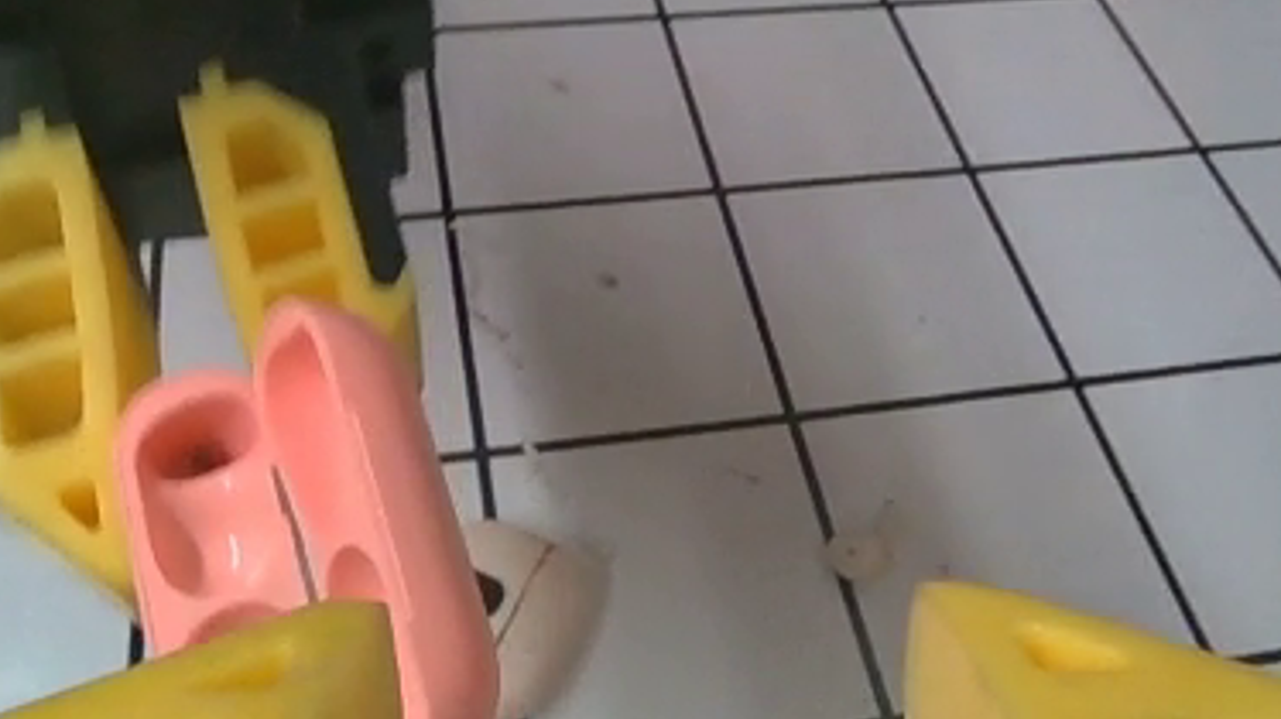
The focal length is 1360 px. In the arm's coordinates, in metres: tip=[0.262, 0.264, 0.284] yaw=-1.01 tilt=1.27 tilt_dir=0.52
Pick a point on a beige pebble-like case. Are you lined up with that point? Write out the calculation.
Beige pebble-like case: at (546, 590)
Where the gripper would land if it went straight down: below the image
Offset right in the image ≈ 0.010 m
Offset up in the image ≈ 0.144 m
Image right, in the arm's axes = (cos(yaw), sin(yaw)) = (cos(-1.01), sin(-1.01)) = (0.532, -0.847)
Image up, in the arm's axes = (-sin(yaw), cos(yaw)) = (0.847, 0.532)
Move = offset right × image right + offset up × image up = 0.010 × (0.532, -0.847) + 0.144 × (0.847, 0.532) = (0.127, 0.068) m
New position = tip + move = (0.262, 0.264) + (0.127, 0.068) = (0.389, 0.332) m
Length of the move = √(0.127² + 0.068²) = 0.144 m
Lined up (within 0.02 m)? 0.144 ≥ 0.02, so no
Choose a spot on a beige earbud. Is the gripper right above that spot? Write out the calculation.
Beige earbud: at (854, 546)
Where the gripper would land if it went straight down: below the image
Offset right in the image ≈ 0.101 m
Offset up in the image ≈ 0.167 m
Image right, in the arm's axes = (cos(yaw), sin(yaw)) = (cos(-1.01), sin(-1.01)) = (0.532, -0.847)
Image up, in the arm's axes = (-sin(yaw), cos(yaw)) = (0.847, 0.532)
Move = offset right × image right + offset up × image up = 0.101 × (0.532, -0.847) + 0.167 × (0.847, 0.532) = (0.195, 0.003) m
New position = tip + move = (0.262, 0.264) + (0.195, 0.003) = (0.457, 0.267) m
Length of the move = √(0.195² + 0.003²) = 0.195 m
Lined up (within 0.02 m)? 0.195 ≥ 0.02, so no
